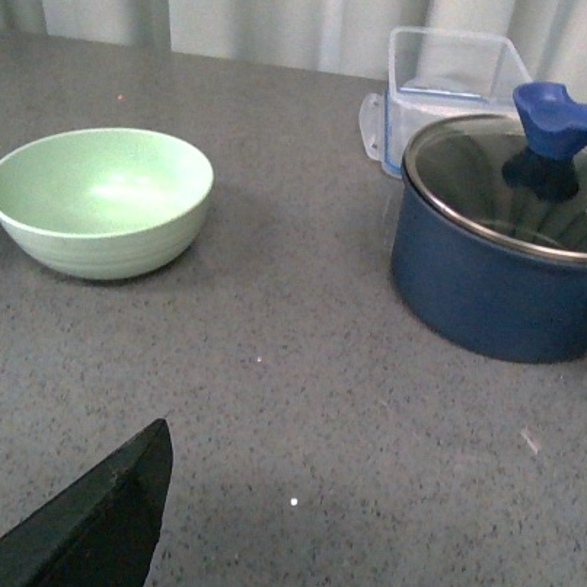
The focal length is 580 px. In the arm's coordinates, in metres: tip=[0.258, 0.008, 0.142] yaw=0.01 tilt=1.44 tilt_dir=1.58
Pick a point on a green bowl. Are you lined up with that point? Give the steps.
Green bowl: at (98, 200)
Where the gripper would land, going straight down: below the image
Gap right in the image ~ -0.184 m
Gap up in the image ~ 0.308 m
Image right, in the arm's axes = (cos(yaw), sin(yaw)) = (cos(0.01), sin(0.01)) = (1.000, 0.010)
Image up, in the arm's axes = (-sin(yaw), cos(yaw)) = (-0.010, 1.000)
Move = gap right * image right + gap up * image up = -0.184 * (1.000, 0.010) + 0.308 * (-0.010, 1.000) = (-0.187, 0.306) m
Goal = tip + move = (0.258, 0.008) + (-0.187, 0.306) = (0.071, 0.314) m
Distance to move = sqrt((-0.187)**2 + 0.306**2) = 0.359 m
Lined up (within 0.02 m)? 0.359 >= 0.02, so no
